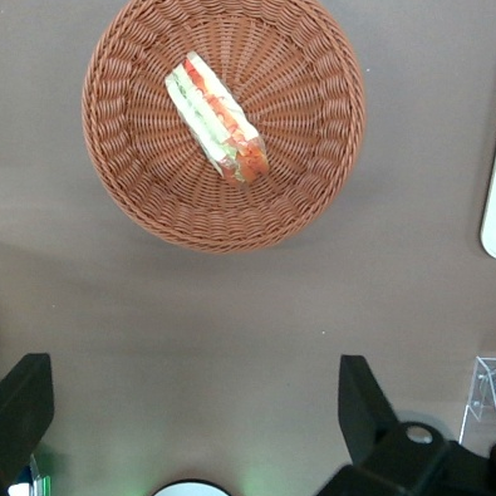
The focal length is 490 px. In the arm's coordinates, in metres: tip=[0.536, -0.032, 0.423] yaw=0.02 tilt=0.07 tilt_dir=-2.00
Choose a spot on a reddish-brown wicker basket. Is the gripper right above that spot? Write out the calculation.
Reddish-brown wicker basket: pixel (266, 37)
Where the gripper would land: (234, 167)
Gap right in the image: about 0.037 m
Gap up in the image: about 0.146 m
Image right, in the arm's axes = (cos(yaw), sin(yaw)) = (cos(0.02), sin(0.02)) = (1.000, 0.020)
Image up, in the arm's axes = (-sin(yaw), cos(yaw)) = (-0.020, 1.000)
Move = gap right * image right + gap up * image up = 0.037 * (1.000, 0.020) + 0.146 * (-0.020, 1.000) = (0.034, 0.147) m
New position = tip + move = (0.536, -0.032) + (0.034, 0.147) = (0.570, 0.115) m
Length of the move = sqrt(0.034^2 + 0.147^2) = 0.151 m
Lined up (within 0.02 m)? 0.151 >= 0.02, so no
